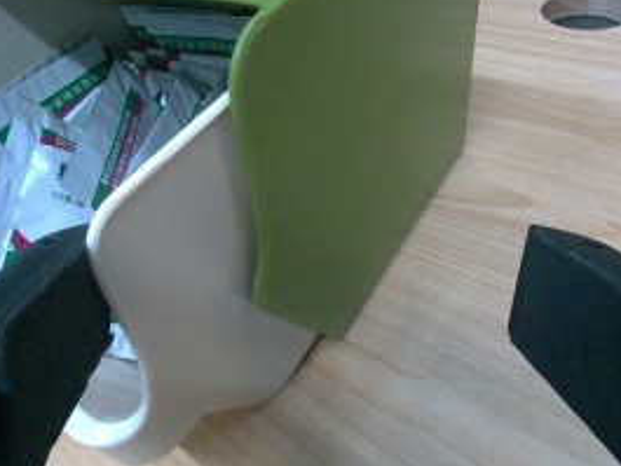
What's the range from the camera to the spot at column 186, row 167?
82 millimetres
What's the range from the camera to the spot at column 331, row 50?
118 millimetres
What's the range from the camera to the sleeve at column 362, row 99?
141 millimetres
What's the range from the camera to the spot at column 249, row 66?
94 millimetres
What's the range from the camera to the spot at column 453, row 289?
201 millimetres
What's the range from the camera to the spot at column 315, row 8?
106 millimetres
